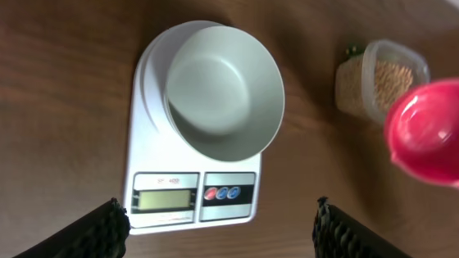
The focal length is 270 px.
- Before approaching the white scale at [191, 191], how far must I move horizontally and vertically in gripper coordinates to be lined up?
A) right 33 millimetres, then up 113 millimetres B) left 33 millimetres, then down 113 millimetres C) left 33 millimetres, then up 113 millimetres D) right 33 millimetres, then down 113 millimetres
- B
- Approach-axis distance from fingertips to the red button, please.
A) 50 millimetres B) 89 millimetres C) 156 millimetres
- C
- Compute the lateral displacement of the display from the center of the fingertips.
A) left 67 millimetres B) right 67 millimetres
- A
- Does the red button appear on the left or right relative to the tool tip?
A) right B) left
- B
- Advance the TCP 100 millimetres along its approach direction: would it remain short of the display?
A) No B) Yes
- B
